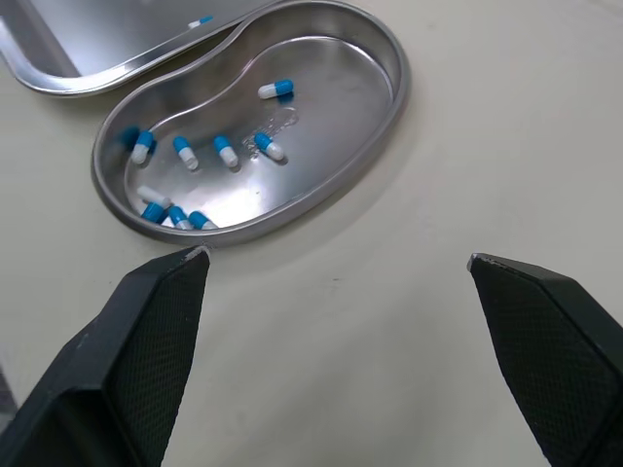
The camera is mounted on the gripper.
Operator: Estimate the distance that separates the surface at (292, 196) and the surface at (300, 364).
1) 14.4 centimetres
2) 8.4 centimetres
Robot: 2
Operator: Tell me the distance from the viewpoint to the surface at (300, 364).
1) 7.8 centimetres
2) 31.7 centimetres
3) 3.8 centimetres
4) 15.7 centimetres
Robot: 4
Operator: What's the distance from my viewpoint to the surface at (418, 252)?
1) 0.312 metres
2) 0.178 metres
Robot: 2
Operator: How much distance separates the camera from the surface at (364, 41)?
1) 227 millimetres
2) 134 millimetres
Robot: 1
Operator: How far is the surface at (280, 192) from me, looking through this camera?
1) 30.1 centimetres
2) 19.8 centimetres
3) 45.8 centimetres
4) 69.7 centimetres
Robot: 2
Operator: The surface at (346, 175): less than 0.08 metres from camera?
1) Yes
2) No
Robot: 2
